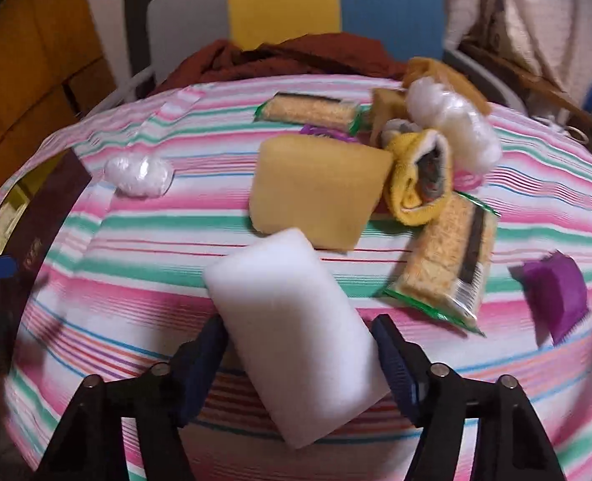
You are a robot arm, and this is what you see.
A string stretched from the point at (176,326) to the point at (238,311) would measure 2 in.
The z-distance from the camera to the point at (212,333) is 4 in.
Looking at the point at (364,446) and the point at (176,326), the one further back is the point at (176,326).
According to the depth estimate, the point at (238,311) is 4 in from the camera.
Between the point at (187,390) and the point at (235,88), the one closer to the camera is the point at (187,390).
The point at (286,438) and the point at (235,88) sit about 16 in from each other.
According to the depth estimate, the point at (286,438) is 3 in from the camera.
